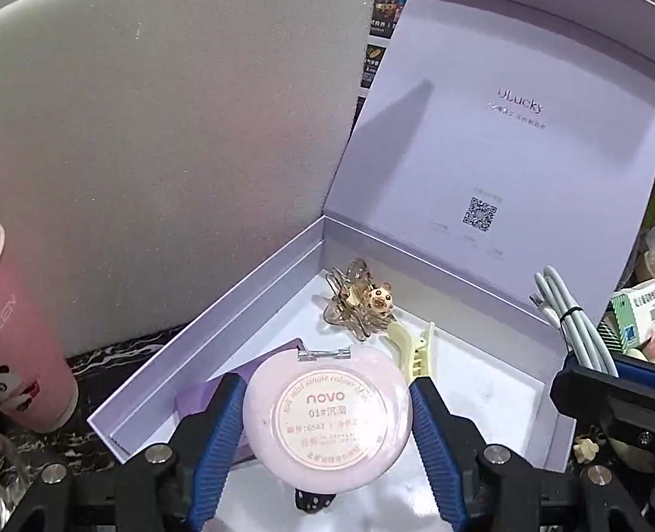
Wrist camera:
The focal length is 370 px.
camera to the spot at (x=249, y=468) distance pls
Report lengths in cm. Somewhere near 19.0cm.
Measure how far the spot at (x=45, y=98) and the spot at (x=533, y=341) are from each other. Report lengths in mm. 336mm or so.
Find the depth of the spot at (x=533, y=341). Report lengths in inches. I'd say 9.1in.
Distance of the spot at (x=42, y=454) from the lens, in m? I'd estimate 0.172m.
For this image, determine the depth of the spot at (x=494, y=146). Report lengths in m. Approximately 0.225m.
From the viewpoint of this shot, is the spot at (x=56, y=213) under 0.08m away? No.
